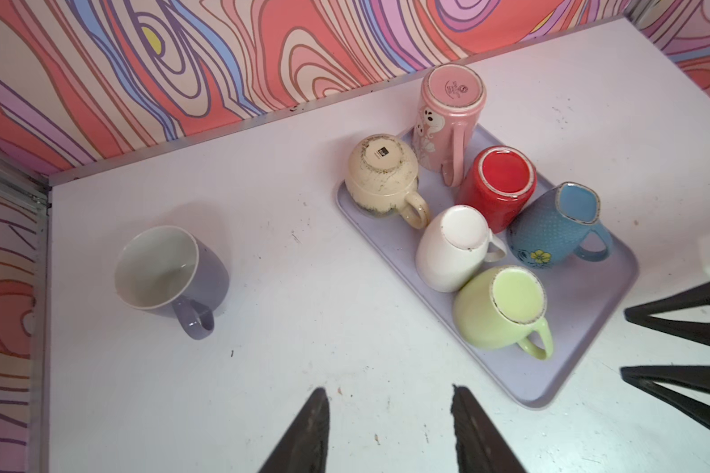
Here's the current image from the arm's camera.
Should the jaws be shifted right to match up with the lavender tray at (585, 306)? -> yes
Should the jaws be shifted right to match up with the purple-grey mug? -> no
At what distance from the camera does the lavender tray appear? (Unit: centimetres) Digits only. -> 40.2
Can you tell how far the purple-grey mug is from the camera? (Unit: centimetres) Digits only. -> 37.7
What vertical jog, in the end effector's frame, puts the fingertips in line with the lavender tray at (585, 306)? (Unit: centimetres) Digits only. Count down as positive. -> 17.2
